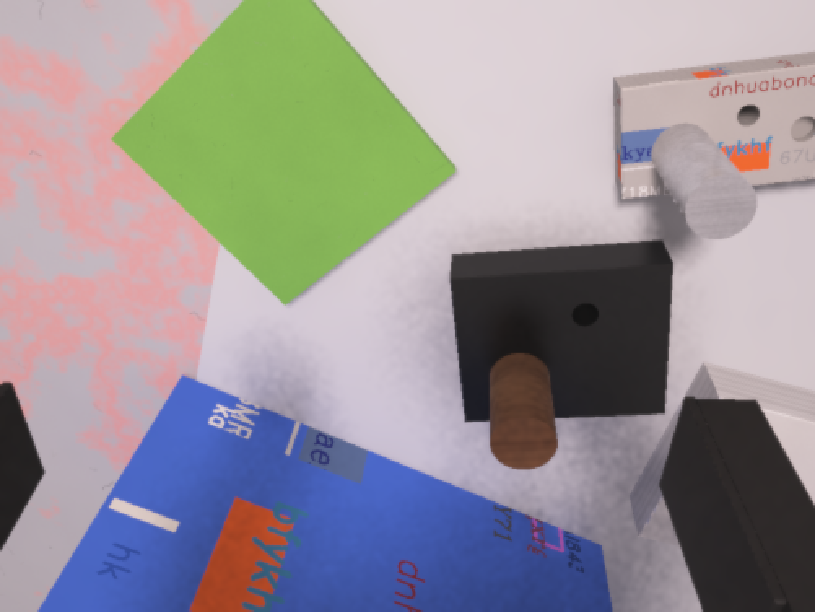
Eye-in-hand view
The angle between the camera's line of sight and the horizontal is 60°.
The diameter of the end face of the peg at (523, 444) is 2.1 centimeters.
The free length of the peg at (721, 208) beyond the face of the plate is 4.4 centimeters.
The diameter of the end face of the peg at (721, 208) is 1.7 centimeters.
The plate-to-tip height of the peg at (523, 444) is 3.6 centimeters.
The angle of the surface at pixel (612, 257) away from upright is 0°.
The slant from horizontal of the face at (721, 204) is 0°.
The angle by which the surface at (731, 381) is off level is 90°.
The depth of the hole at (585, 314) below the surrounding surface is 1.2 centimeters.
